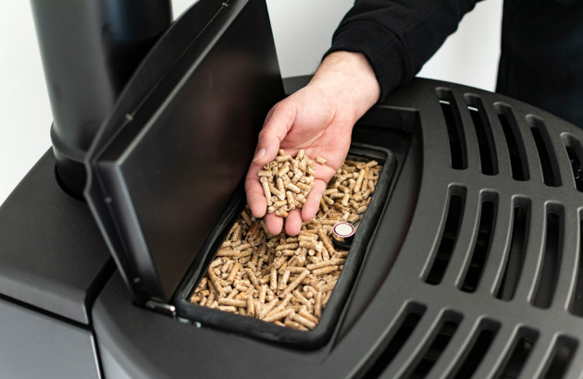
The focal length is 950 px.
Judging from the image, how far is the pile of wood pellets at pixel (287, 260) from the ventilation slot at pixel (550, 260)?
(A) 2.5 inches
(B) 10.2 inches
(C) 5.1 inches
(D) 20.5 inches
B
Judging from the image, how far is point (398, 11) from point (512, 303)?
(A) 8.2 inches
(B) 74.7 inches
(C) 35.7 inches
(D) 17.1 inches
D
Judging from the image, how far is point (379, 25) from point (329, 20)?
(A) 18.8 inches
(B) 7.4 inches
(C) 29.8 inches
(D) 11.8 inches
D
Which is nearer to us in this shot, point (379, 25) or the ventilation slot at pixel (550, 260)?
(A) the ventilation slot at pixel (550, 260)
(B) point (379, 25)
A
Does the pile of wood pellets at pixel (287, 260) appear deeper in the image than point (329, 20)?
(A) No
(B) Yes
A
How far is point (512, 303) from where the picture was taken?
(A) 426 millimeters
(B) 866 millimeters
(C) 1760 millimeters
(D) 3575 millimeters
B
